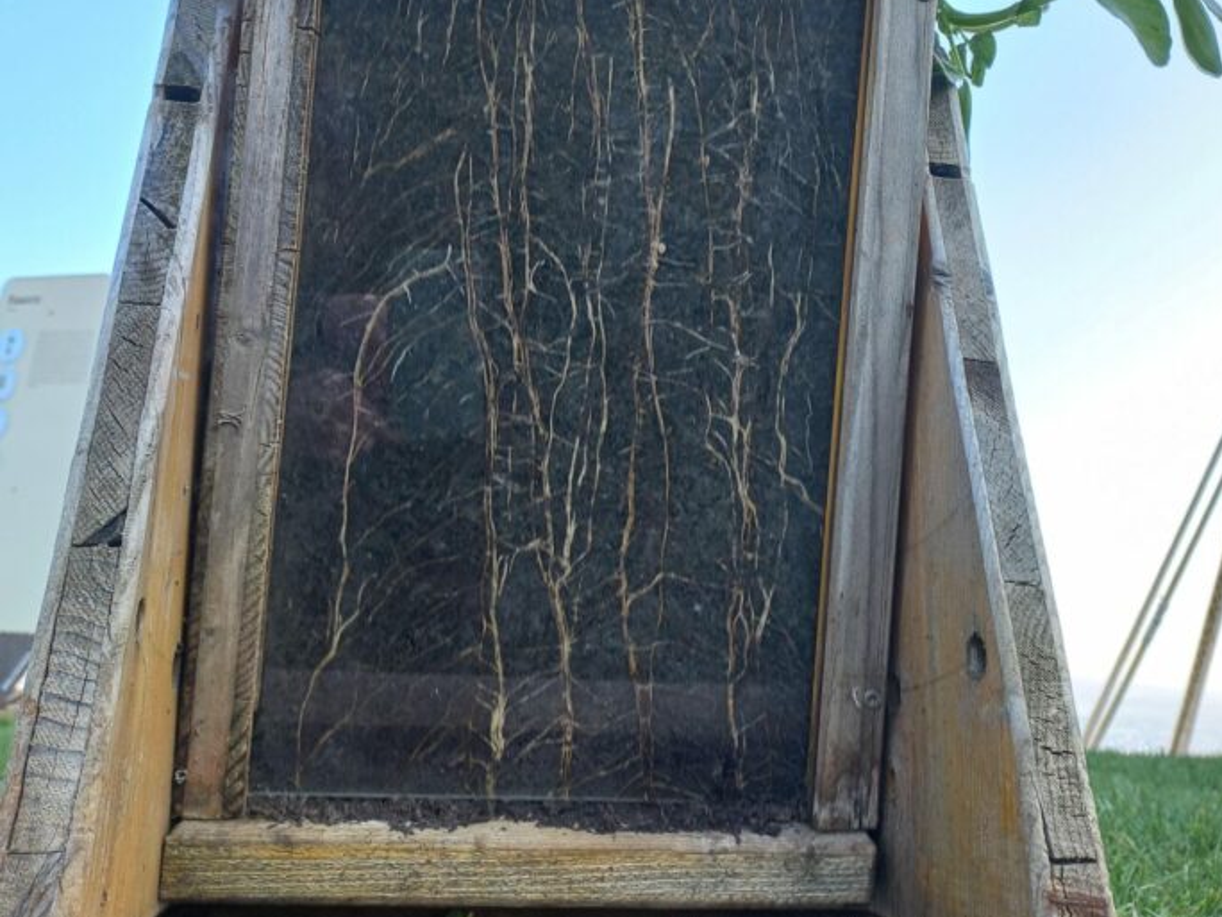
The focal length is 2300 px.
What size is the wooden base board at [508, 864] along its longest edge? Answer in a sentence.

I'd say 29.3 cm.

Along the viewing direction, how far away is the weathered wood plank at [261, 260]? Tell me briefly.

Approximately 98.7 cm.

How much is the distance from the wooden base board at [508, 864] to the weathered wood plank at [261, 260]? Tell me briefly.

About 27.4 cm, straight-line.

